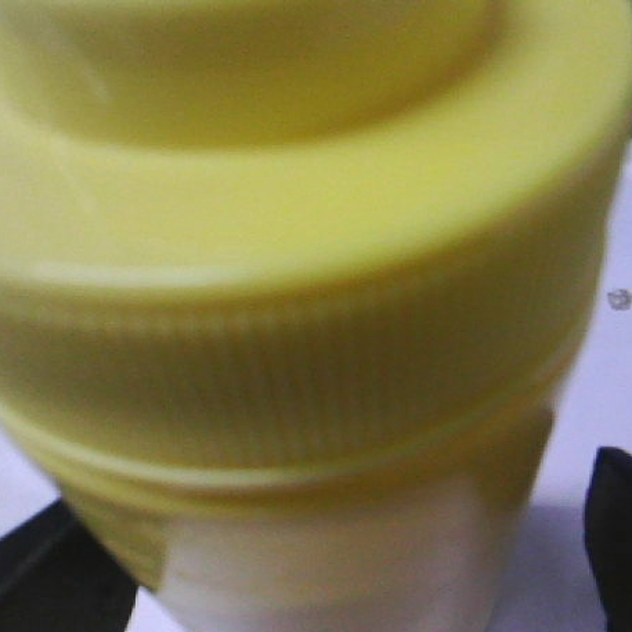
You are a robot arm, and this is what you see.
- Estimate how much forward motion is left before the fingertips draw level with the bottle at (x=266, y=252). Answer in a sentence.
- The bottle at (x=266, y=252) is 2.1 centimetres ahead.
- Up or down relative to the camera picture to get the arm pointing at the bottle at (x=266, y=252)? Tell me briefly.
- Up.
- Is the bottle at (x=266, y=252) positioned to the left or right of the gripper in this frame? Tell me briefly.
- Should be left.
